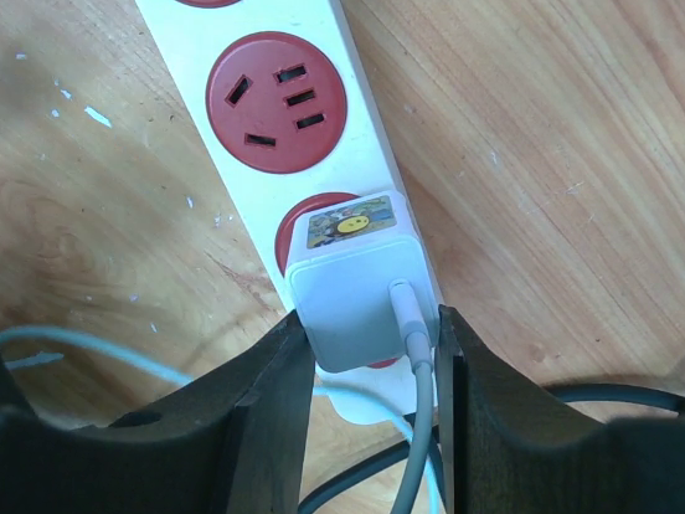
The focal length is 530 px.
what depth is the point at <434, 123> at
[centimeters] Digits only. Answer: 17
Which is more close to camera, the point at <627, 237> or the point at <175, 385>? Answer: point at <627, 237>
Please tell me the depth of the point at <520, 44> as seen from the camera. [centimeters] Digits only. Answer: 16
